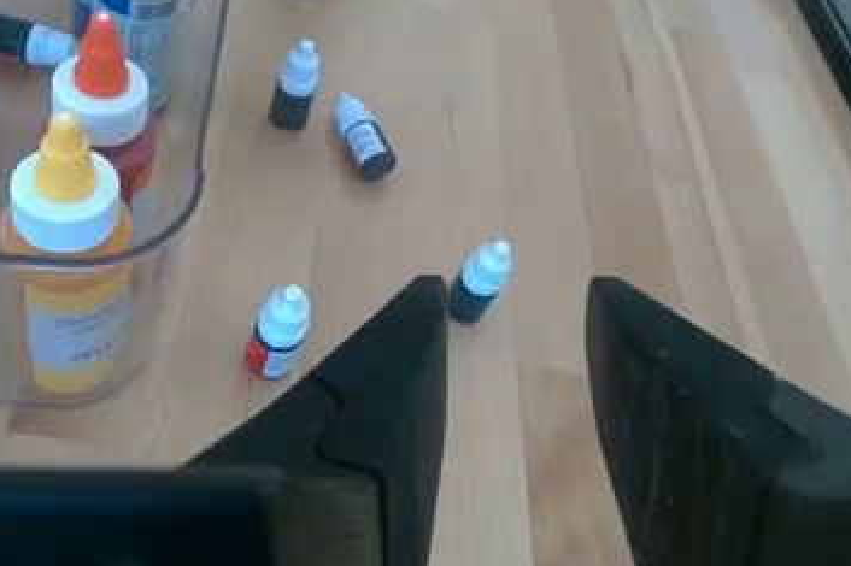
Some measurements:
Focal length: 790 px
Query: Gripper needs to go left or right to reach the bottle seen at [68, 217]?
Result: Left.
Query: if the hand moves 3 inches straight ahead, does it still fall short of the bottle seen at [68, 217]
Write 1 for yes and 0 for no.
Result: 1
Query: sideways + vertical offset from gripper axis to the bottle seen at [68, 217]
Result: Left 4.3 inches, down 0.9 inches.
